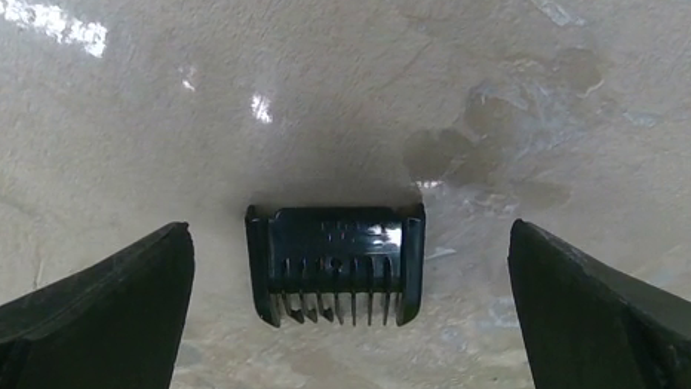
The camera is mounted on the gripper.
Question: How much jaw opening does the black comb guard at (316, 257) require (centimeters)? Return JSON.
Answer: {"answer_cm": 4.8}

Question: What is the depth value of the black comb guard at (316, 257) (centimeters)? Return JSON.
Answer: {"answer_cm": 16.1}

